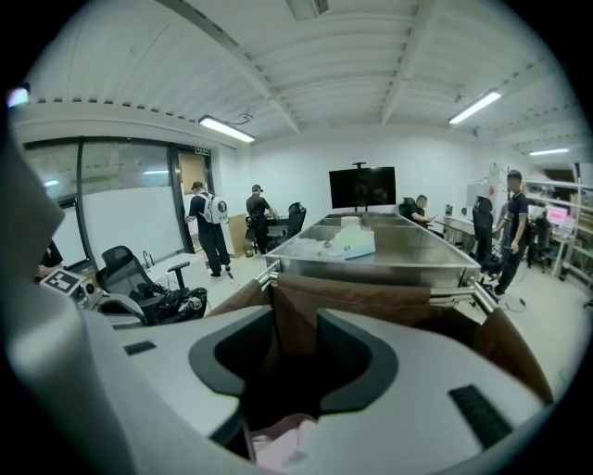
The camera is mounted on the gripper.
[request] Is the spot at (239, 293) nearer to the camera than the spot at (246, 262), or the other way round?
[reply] the spot at (239, 293)
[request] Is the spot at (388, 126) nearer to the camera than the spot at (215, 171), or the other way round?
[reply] the spot at (388, 126)
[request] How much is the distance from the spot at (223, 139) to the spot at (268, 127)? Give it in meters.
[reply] 1.05 metres
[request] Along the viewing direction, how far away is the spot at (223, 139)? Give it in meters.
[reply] 2.61 metres
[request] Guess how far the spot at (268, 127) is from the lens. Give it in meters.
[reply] 2.63 metres
